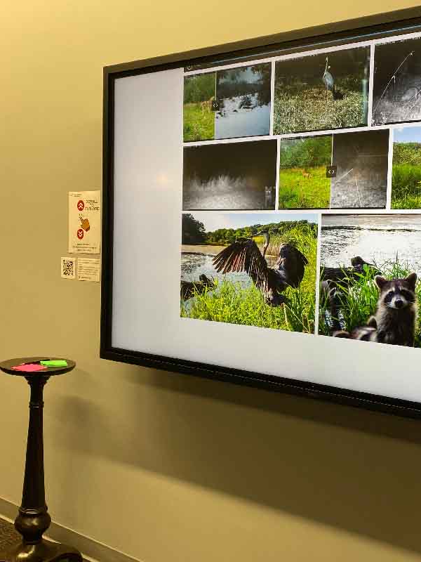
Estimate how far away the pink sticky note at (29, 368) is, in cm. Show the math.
Endpoints: (13, 368), (45, 367)
Physical size ≈ 11.0 cm
Size in the image = √((45 - 13)² + (368 - 367)²) = 32 px
Focal length ≈ 680 px
Distance from the camera = focal length · physical size / size in the image = 680 · 11.0 / 32 = 233.8 cm
